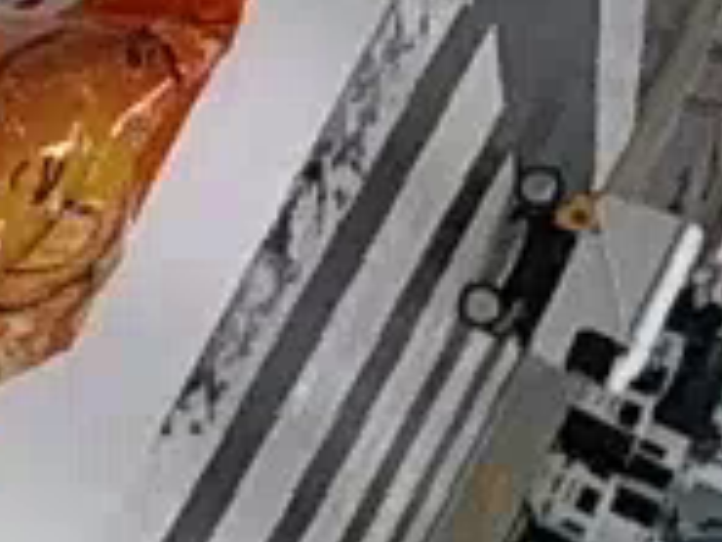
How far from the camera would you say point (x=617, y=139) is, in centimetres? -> 642.9 cm
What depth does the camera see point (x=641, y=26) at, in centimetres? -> 576.5 cm
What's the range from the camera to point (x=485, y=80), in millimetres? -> 3691 mm
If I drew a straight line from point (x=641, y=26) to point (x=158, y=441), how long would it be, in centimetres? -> 411.1 cm
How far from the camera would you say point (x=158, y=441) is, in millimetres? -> 2494 mm
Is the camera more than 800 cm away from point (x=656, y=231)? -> no
